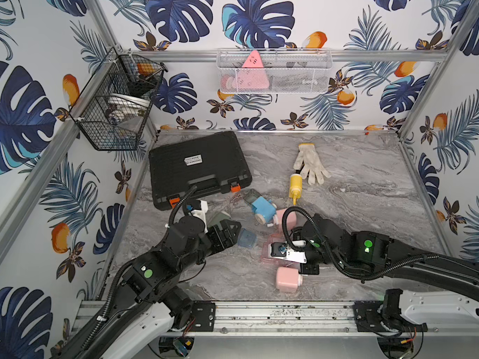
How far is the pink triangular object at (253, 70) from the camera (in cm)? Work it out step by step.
Edges: (253, 51), (253, 88)
Real size ≈ 12.8 cm
Size in the image = 88 - 51 = 37 px
Focal length ≈ 260 px
Distance = focal length · real size / size in the image = 260 · 12.8 / 37 = 89.9 cm
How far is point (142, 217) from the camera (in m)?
0.976
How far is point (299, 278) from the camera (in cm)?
76.4
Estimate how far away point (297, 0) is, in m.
0.815
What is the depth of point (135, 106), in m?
0.818
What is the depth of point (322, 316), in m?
0.772
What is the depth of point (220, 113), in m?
1.206
